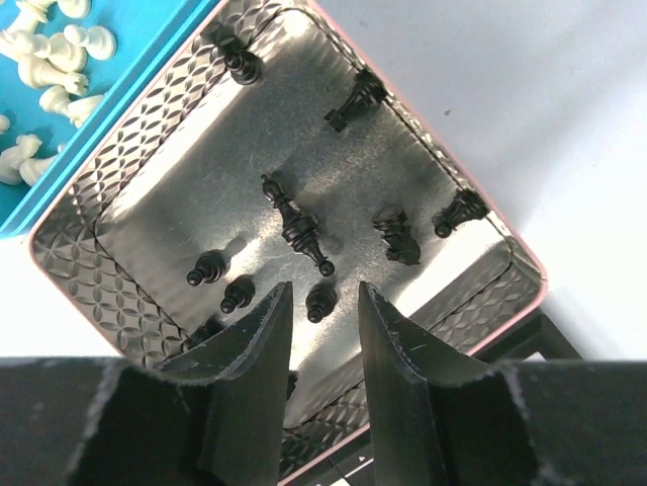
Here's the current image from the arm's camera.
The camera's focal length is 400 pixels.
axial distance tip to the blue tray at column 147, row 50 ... 0.067 metres
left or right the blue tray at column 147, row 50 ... left
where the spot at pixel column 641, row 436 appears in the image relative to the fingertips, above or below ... below
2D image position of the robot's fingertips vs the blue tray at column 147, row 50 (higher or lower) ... lower
